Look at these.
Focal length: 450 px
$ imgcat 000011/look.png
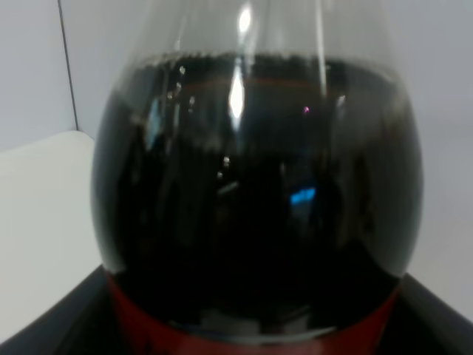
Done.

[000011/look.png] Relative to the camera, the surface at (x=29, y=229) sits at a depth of 54.7 centimetres.
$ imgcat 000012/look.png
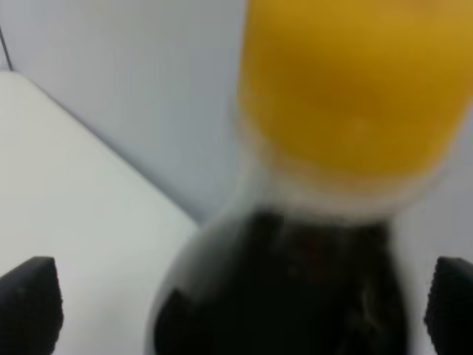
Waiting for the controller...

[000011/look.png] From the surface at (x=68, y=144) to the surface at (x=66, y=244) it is 22.9 centimetres.
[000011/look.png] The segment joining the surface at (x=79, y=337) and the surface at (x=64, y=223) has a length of 50.5 centimetres.
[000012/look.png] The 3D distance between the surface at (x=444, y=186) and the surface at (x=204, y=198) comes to 18.1 centimetres.
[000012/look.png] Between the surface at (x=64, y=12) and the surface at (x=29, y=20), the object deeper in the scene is the surface at (x=29, y=20).
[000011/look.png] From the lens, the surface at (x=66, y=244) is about 53.4 centimetres away.
